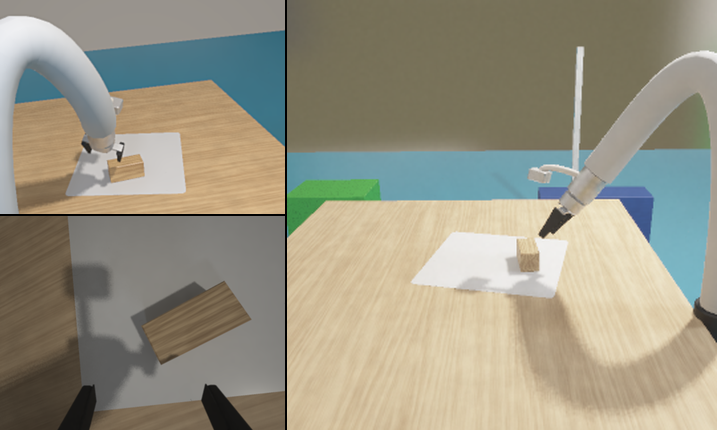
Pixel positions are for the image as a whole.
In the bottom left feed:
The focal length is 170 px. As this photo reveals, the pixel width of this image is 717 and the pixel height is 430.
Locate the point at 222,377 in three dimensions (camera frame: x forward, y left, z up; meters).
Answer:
(0.187, -0.090, -0.061)

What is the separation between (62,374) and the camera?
8.96 inches

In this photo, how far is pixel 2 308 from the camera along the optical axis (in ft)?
0.883

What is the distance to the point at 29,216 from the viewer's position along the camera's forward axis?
292mm

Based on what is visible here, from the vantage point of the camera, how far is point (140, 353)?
0.210m

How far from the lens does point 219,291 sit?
0.516 feet

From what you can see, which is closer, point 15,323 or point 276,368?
point 276,368

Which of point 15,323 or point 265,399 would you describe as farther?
point 15,323

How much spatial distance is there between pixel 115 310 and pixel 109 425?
0.478ft

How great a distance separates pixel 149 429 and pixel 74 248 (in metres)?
0.275

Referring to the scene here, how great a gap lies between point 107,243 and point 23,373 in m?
0.229

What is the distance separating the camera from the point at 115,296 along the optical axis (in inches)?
9.09

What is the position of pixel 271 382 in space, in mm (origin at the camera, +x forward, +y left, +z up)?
(177, -136, -63)

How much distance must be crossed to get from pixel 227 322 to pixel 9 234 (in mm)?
384

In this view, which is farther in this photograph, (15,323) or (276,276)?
(15,323)

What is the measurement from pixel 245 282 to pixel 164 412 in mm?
181

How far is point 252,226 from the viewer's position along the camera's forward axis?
209mm

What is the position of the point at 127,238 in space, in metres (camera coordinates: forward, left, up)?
(0.243, 0.023, 0.124)

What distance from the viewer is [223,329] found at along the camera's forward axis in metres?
0.151

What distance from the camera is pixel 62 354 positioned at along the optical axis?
23.3cm

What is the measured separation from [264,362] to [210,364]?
55 mm
